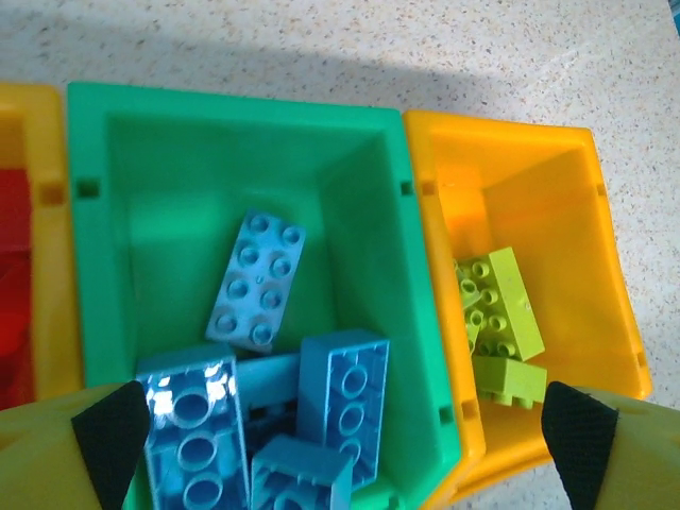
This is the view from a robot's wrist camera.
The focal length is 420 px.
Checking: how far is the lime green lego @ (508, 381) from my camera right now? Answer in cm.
22
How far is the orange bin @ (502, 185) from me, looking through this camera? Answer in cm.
27
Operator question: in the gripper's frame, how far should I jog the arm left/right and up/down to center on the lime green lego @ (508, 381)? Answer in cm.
right by 9 / down by 9
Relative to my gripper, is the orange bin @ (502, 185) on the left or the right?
right
